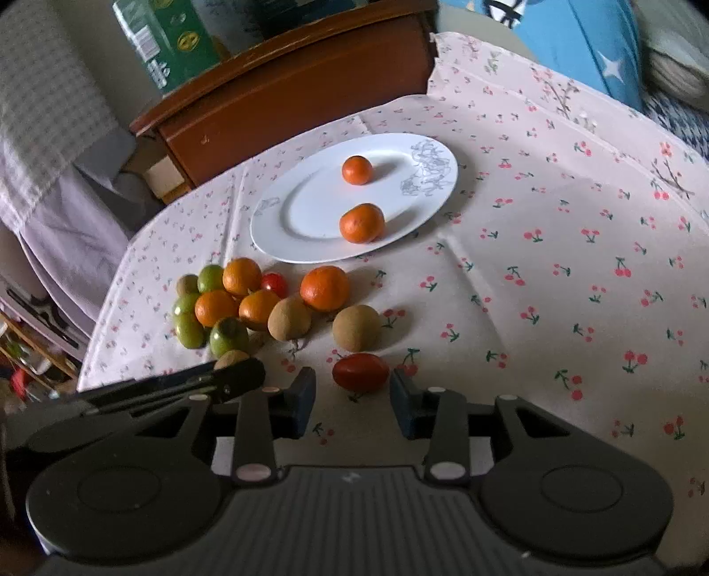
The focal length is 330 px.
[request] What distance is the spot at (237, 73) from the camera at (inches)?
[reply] 14.1 inches.
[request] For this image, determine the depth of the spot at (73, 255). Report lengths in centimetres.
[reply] 52.7 centimetres.
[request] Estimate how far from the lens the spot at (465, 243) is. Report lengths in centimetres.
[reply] 22.0 centimetres.
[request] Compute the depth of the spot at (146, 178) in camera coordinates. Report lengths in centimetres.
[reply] 57.1 centimetres.
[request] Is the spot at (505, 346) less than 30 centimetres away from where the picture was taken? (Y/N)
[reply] Y.
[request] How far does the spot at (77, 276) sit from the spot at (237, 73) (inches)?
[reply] 21.9 inches.
